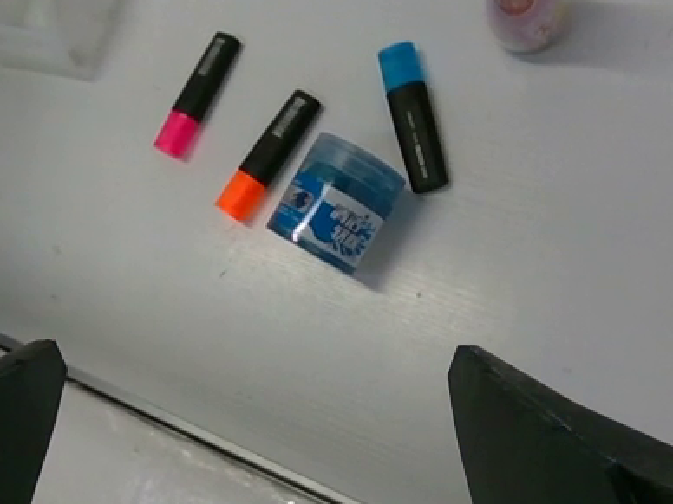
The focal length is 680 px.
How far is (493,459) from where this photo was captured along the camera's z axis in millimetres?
120

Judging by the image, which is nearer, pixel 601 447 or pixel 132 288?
pixel 601 447

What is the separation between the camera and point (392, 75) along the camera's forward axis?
46.6 cm

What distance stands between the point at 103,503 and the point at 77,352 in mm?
119

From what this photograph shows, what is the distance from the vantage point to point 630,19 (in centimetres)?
43.6

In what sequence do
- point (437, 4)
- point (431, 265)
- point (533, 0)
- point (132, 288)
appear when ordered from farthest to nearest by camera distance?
point (132, 288), point (437, 4), point (431, 265), point (533, 0)

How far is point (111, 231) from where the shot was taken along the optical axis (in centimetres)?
54.0

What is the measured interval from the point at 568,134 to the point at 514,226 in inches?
2.57

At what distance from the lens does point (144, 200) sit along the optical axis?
0.535m

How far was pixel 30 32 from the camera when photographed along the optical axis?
21.90 inches

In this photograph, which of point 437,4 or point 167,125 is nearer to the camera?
point 437,4

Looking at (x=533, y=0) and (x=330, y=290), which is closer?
(x=533, y=0)

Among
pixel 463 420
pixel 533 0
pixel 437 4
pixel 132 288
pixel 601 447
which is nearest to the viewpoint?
pixel 601 447

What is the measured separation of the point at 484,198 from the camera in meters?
0.442

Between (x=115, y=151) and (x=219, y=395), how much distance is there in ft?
0.744

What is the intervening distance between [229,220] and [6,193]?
0.780ft

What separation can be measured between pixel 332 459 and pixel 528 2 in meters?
0.299

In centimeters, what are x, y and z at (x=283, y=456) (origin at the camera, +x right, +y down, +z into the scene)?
(-3.6, 13.6, 44.9)

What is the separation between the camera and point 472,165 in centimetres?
44.9

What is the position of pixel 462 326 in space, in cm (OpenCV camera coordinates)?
(7.7, 4.6, 42.9)

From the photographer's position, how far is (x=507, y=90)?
45.2 centimetres

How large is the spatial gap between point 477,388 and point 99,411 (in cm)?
43.6

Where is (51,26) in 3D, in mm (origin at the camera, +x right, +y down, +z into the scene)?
(-232, -184, 538)
